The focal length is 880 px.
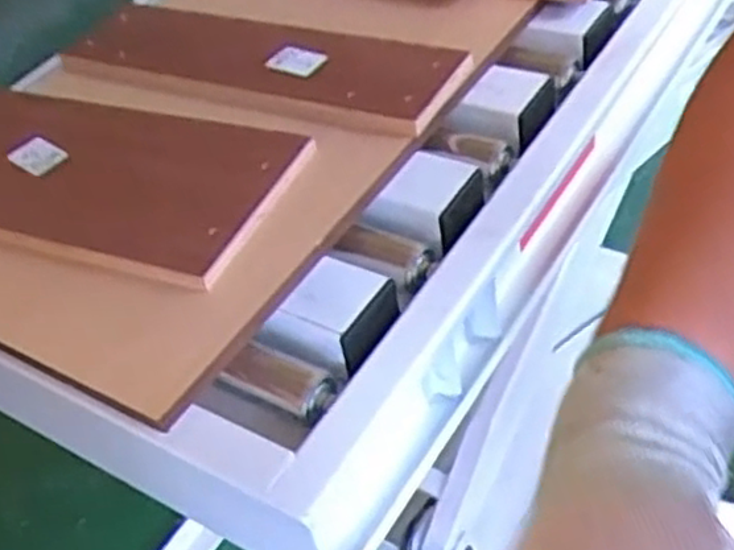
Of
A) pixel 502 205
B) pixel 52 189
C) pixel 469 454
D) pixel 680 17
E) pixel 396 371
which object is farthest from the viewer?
pixel 469 454

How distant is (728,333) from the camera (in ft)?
0.961

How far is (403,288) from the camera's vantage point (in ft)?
2.604

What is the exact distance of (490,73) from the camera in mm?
933

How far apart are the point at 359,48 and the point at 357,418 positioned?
51.3 centimetres

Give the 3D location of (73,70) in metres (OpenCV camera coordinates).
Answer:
(-0.385, -0.268, 1.158)

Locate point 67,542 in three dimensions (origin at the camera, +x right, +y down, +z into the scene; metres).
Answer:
(-0.564, 0.505, 1.665)

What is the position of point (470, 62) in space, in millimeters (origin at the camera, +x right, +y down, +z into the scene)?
(108, -222, 915)

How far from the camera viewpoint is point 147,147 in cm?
92.7

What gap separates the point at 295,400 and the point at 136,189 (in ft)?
1.069

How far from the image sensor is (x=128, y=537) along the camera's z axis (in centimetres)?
163.3

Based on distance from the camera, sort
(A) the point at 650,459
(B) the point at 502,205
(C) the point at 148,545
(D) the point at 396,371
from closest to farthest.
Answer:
(A) the point at 650,459, (D) the point at 396,371, (B) the point at 502,205, (C) the point at 148,545

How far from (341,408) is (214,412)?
4.32 inches

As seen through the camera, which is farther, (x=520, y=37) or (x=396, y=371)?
(x=520, y=37)

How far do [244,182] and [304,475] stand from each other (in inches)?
12.89

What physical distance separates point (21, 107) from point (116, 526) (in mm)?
883

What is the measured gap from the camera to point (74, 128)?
3.291 feet

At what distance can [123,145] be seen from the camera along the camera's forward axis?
941 millimetres

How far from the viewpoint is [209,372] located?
0.719m

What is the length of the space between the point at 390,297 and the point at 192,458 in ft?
0.678

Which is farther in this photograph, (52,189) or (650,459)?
(52,189)

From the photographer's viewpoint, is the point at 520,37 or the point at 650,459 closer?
the point at 650,459

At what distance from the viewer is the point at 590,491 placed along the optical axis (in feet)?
0.819
